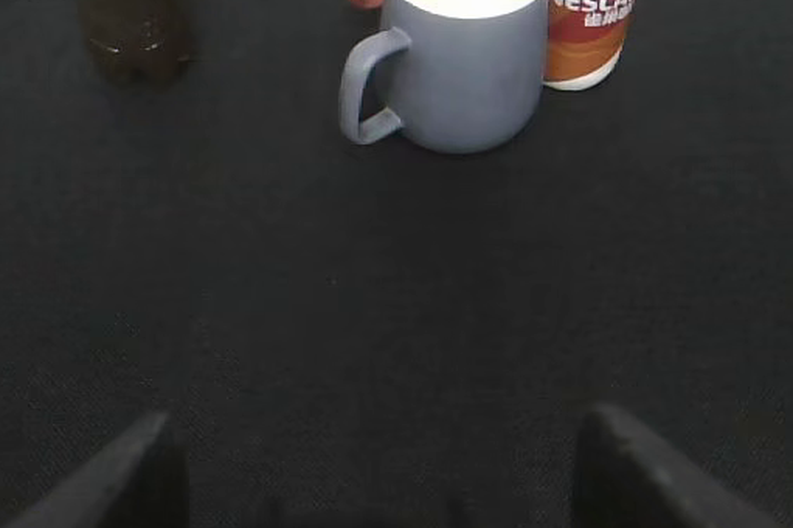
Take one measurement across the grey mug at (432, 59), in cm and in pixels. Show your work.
Real span ≈ 9.1 cm
Opposite edges: (348, 59), (543, 59)
Span in pixels = 543 − 348 = 195 px
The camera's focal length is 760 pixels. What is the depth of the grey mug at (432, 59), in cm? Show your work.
Depth = focal length × real span / span in pixels = 760 × 9.1 / 195 = 35.5 cm
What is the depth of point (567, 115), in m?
0.38
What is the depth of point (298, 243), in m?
0.34
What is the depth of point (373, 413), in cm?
28.8
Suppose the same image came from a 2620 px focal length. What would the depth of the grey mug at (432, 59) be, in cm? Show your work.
Depth = focal length × real span / span in pixels = 2620 × 9.1 / 195 = 122.3 cm
